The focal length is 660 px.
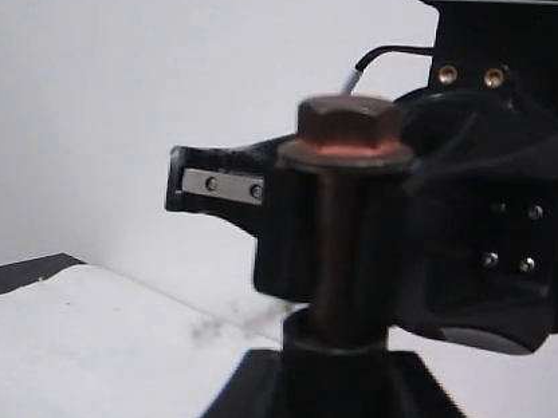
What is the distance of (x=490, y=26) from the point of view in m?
0.19

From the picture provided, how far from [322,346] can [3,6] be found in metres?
0.84

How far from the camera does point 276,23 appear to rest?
68.6 centimetres

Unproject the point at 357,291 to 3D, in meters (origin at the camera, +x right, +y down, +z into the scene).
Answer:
(0.012, 0.012, 0.099)

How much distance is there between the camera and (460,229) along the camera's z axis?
0.461 feet

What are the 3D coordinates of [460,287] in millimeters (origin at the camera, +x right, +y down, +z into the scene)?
(40, 17, 143)

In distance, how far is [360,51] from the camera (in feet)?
2.15

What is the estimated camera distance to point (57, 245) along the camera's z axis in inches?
34.45

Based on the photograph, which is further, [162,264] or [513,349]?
[162,264]

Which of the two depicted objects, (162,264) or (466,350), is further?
(162,264)

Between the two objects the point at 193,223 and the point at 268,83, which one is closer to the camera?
the point at 268,83

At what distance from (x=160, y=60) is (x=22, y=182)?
10.49 inches

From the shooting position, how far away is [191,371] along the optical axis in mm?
701

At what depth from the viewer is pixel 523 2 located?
0.18 m

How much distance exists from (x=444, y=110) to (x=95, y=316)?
663 millimetres

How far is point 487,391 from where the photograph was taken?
0.69 meters
